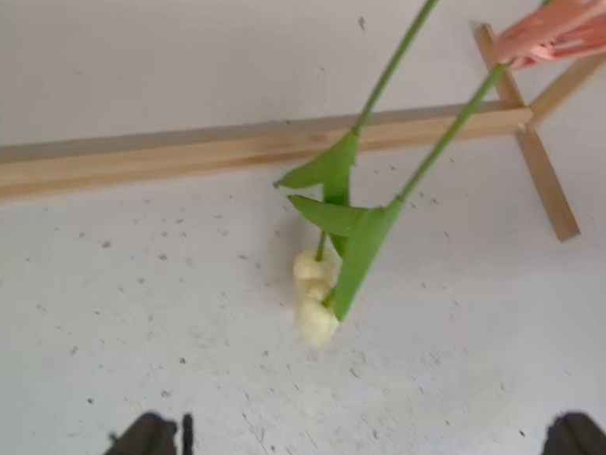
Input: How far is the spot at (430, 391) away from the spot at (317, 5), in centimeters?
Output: 40.8 centimeters.
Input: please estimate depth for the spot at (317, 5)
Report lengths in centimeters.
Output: 59.3 centimeters.
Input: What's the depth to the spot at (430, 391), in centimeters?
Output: 48.2 centimeters.
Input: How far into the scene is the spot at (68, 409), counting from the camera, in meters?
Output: 0.420 meters.
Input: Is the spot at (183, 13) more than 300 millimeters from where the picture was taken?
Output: Yes.
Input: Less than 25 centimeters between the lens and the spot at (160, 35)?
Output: No.
